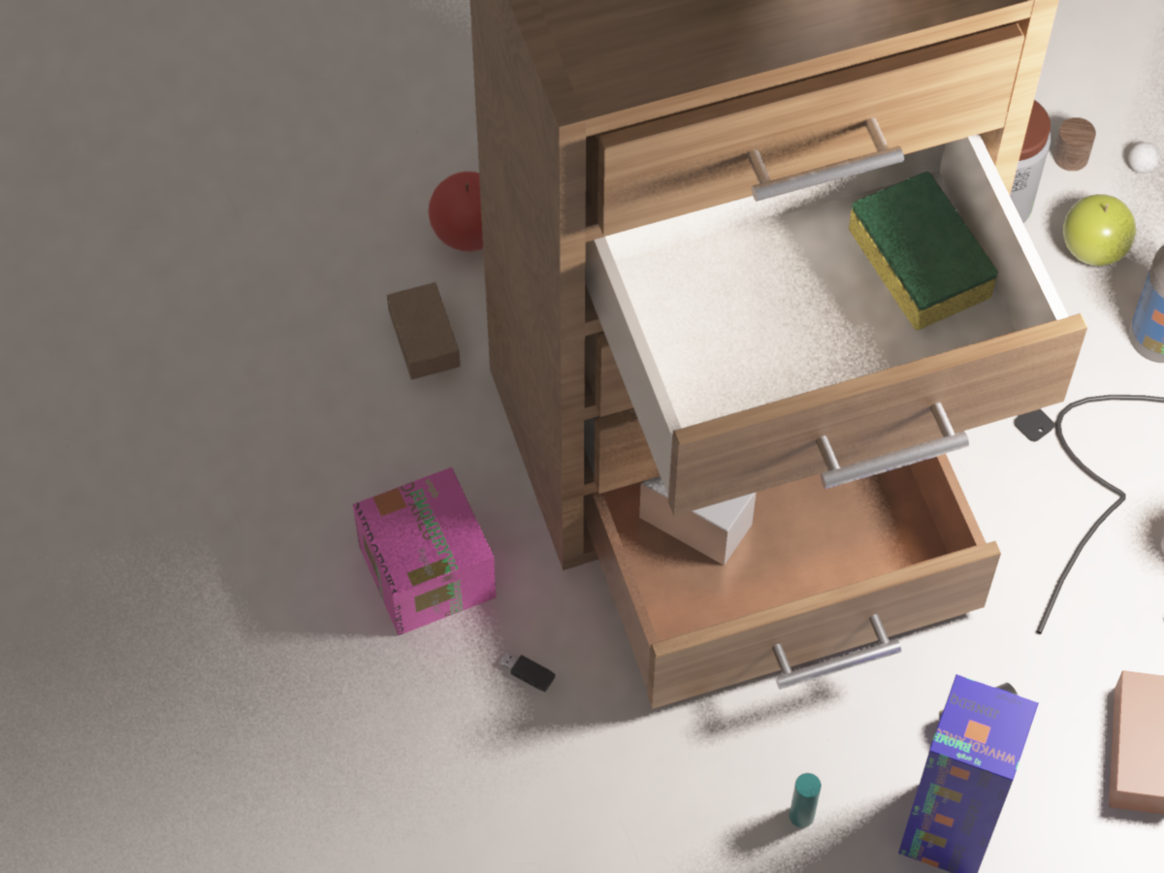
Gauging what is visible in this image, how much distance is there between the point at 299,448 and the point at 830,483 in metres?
0.655

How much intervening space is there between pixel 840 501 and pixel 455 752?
38.5 cm

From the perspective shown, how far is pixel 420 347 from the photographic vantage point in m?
2.308

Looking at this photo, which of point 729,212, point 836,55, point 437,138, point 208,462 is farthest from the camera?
point 437,138

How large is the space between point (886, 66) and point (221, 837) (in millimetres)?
831

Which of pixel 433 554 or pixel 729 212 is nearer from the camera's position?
pixel 729 212

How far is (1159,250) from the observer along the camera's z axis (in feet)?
7.384

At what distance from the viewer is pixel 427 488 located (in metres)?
2.185

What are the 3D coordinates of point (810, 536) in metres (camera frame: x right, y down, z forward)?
(0.190, 0.083, 2.228)

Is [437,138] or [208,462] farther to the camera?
[437,138]

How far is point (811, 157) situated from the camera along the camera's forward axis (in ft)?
5.867

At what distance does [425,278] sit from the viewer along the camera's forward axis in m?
2.374

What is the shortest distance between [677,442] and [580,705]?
491 millimetres

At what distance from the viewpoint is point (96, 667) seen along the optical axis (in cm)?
219.1

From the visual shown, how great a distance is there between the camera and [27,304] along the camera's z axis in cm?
236.1

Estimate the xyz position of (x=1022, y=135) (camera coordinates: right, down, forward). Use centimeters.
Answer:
(30.8, -21.0, 187.5)

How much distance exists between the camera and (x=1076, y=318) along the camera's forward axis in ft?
5.855
